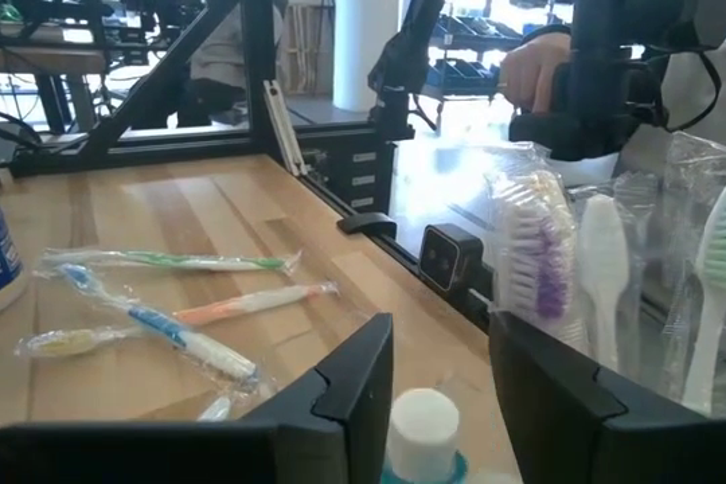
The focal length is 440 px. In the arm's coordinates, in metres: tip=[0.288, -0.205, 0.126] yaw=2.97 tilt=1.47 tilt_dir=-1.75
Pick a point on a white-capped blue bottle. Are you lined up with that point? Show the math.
White-capped blue bottle: at (424, 433)
Where the gripper would land, going straight down: (424, 464)
Error right in the image ≈ -0.001 m
Error up in the image ≈ 0.007 m
Image right, in the arm's axes = (cos(yaw), sin(yaw)) = (cos(2.97), sin(2.97)) = (-0.985, 0.171)
Image up, in the arm's axes = (-sin(yaw), cos(yaw)) = (-0.171, -0.985)
Move = error right × image right + error up × image up = -0.001 × (-0.985, 0.171) + 0.007 × (-0.171, -0.985) = (0.000, -0.007) m
New position = tip + move = (0.288, -0.205) + (0.000, -0.007) = (0.288, -0.212) m
Length of the move = √(0.000² + (-0.007)²) = 0.007 m
Lined up (within 0.02 m)? 0.007 < 0.02, so yes
